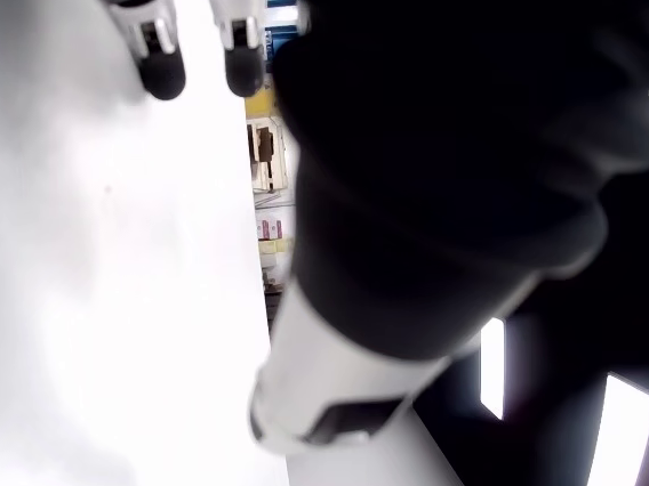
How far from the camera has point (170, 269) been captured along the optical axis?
0.133 meters

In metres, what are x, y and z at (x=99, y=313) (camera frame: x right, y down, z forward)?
(-0.040, 0.013, 0.077)

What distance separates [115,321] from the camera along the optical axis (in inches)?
3.34

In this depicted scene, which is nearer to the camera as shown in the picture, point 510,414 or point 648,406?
point 648,406

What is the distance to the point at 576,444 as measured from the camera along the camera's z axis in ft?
5.817

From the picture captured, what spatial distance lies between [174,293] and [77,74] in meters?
0.079

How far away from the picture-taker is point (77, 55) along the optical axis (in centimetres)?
7.0

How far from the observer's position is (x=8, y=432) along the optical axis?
1.70 inches

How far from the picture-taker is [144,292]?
106mm

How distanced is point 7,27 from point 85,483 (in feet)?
0.224

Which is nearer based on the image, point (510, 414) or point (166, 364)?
point (166, 364)

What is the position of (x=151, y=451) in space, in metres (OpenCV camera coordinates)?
(-0.039, 0.048, 0.095)

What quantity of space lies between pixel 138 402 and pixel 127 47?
0.084m

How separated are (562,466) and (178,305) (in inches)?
89.00

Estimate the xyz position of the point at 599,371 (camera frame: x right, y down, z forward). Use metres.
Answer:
(1.229, 0.569, 1.771)

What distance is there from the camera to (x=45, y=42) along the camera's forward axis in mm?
57

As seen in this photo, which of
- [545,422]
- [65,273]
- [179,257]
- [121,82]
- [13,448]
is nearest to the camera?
[13,448]

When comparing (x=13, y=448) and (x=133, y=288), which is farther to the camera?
(x=133, y=288)

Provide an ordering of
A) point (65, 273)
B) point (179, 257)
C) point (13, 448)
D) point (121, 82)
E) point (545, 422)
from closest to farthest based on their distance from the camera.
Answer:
1. point (13, 448)
2. point (65, 273)
3. point (121, 82)
4. point (179, 257)
5. point (545, 422)

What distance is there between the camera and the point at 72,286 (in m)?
0.068

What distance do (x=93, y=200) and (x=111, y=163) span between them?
0.50 inches

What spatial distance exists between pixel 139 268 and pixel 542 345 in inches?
86.28

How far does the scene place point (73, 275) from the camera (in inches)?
2.69
